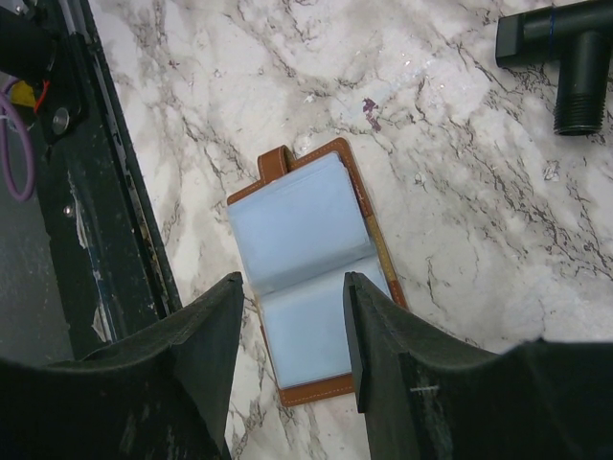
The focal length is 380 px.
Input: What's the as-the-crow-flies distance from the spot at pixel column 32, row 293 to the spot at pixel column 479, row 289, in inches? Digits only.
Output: 18.1
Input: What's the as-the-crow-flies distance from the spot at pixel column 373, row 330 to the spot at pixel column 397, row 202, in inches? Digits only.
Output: 6.1
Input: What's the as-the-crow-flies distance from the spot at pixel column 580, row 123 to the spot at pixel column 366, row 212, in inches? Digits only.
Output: 4.7
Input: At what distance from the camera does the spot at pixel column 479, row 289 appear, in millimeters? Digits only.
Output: 210
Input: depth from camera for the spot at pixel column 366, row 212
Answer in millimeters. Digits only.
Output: 241
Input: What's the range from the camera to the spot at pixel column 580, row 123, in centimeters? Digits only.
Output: 17.8
